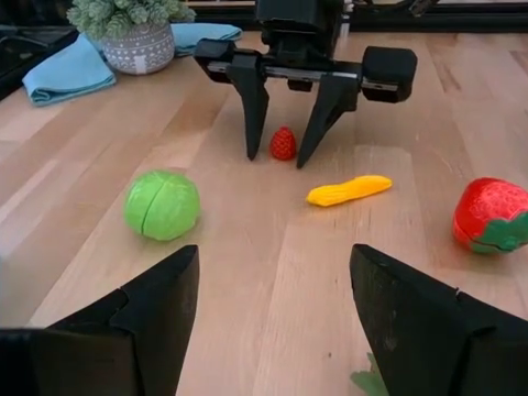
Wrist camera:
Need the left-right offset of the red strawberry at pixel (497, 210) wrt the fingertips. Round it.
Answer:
5 inches to the right
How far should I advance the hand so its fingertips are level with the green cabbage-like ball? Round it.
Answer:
approximately 5 inches
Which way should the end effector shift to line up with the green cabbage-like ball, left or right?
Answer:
left
